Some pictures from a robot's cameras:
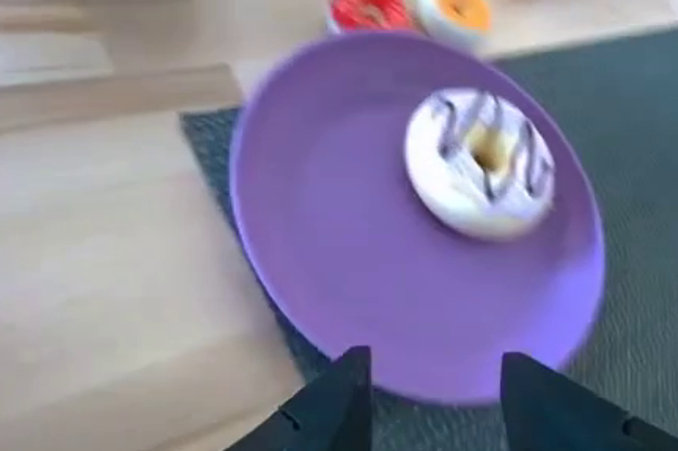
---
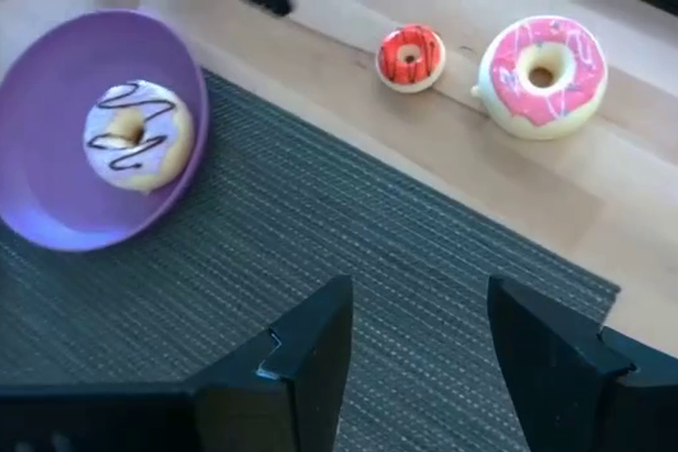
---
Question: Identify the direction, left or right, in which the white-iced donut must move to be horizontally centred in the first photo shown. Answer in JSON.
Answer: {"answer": "left"}

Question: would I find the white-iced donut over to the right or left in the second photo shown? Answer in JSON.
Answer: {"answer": "left"}

